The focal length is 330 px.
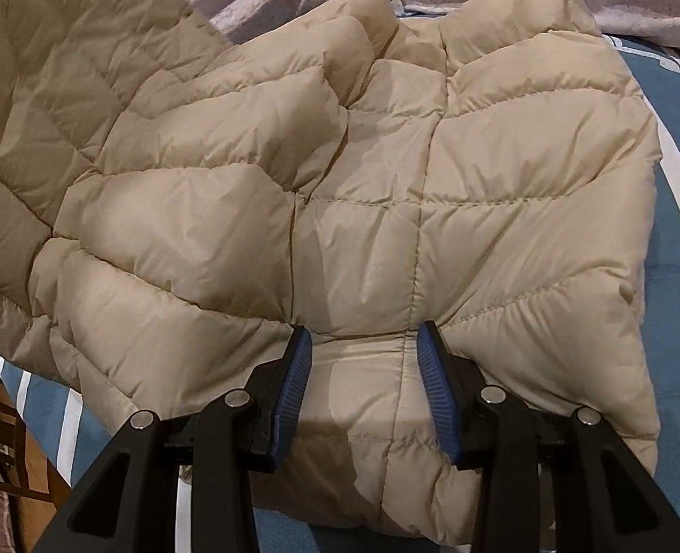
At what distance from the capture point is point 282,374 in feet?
0.29

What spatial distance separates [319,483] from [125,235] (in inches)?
4.90

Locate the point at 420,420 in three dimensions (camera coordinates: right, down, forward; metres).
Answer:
(0.024, 0.045, 0.093)

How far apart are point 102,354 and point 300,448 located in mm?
91

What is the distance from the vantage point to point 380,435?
0.10m

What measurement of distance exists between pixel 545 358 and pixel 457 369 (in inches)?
1.02

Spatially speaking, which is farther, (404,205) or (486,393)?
(404,205)

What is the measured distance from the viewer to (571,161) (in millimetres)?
86

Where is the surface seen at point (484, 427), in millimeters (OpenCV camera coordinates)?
(33, 36, 67)

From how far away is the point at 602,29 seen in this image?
19.5 cm

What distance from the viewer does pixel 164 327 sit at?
0.10 m

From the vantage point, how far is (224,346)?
0.11 metres

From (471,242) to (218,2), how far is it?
48.9 centimetres

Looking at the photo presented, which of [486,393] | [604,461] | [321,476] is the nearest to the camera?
[604,461]

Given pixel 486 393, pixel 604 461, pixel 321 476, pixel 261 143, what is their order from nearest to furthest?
pixel 604 461 → pixel 486 393 → pixel 321 476 → pixel 261 143

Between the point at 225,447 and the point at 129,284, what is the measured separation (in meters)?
0.09

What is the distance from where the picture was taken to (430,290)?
11.8 centimetres

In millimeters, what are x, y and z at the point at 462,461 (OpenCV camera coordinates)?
(26, 42, 62)

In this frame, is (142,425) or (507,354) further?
(507,354)

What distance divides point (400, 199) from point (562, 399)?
0.09m

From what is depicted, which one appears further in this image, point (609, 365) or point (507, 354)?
point (507, 354)

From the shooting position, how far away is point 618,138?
0.07m

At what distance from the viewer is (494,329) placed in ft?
0.31
